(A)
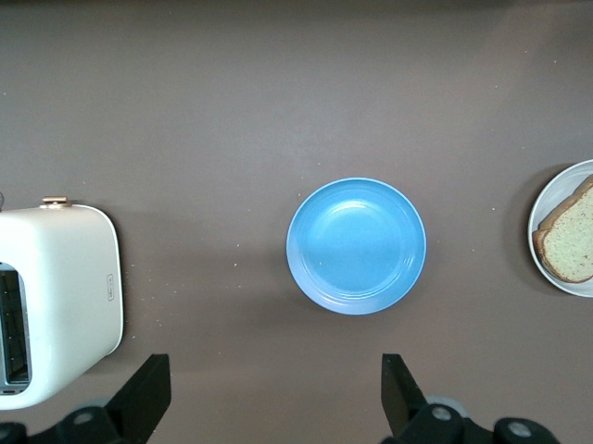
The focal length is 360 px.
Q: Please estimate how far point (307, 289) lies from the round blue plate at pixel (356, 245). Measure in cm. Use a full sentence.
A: In the real scene, point (307, 289) and the round blue plate at pixel (356, 245) are separated by 9.6 cm, point to point.
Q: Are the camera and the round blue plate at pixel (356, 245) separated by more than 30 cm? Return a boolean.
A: True
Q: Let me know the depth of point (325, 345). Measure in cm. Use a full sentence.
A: Point (325, 345) is at a depth of 55.2 cm.
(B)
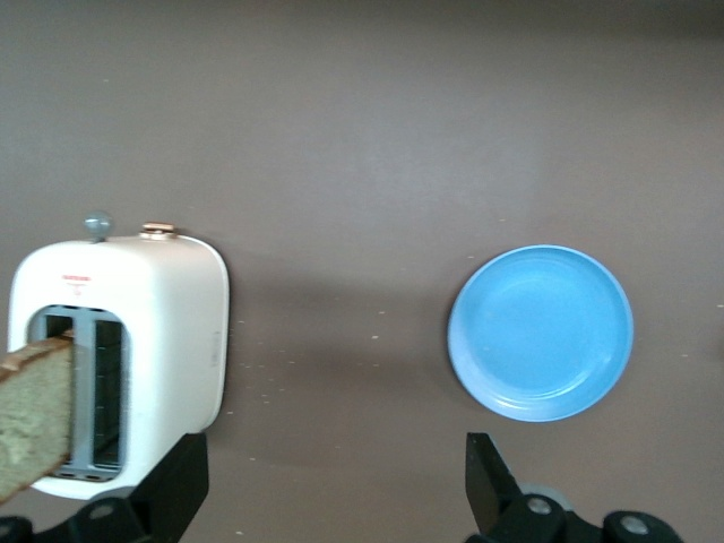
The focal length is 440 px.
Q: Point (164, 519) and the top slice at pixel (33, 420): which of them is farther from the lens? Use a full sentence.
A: Of the pair point (164, 519) and the top slice at pixel (33, 420), the one farther out is the top slice at pixel (33, 420).
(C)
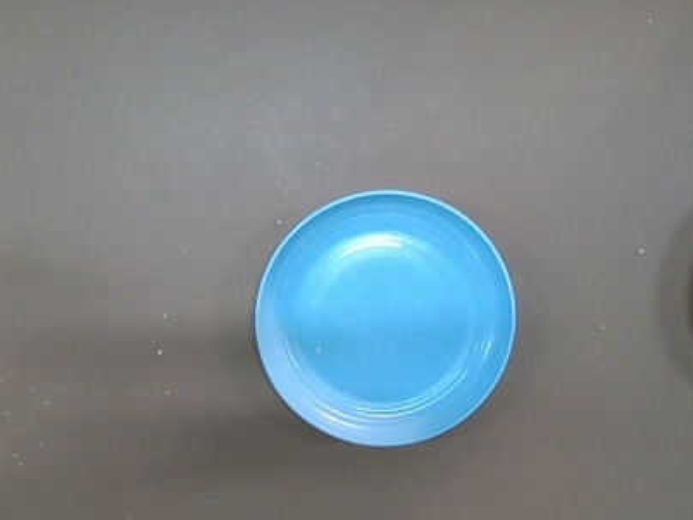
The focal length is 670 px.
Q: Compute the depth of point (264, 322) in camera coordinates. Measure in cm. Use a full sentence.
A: Point (264, 322) sits 51.3 cm from the camera.
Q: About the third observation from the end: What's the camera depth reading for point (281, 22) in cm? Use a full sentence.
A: The depth of point (281, 22) is 50.6 cm.
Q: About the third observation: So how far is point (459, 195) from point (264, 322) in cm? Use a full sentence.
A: The distance from point (459, 195) to point (264, 322) is 18.2 cm.
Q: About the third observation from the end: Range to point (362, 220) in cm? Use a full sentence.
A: The estimated depth of point (362, 220) from the camera is 52.3 cm.
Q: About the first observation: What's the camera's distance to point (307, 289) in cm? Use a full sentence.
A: The z-distance from the camera to point (307, 289) is 52.5 cm.
